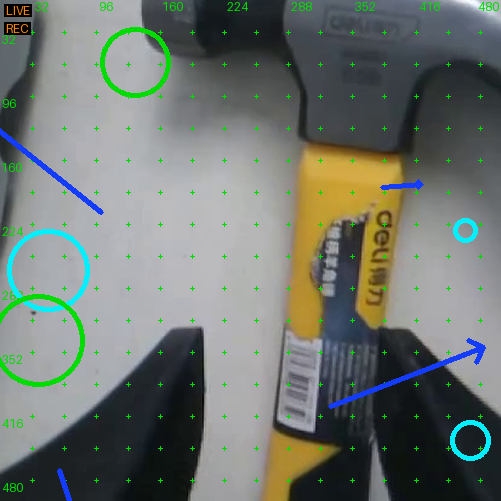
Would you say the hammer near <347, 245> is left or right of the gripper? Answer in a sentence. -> To grasp the hammer near <347, 245>, the jaws have to slide right.
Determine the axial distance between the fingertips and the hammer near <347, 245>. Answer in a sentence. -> Moving straight along its axis, the tool tip reaches the level of the hammer near <347, 245> after 2.0 cm.
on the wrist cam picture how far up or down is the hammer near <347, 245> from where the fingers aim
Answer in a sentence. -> For the arm to point straight at the hammer near <347, 245>, its up/down shift in the gripper's own frame is 1.9 cm up.
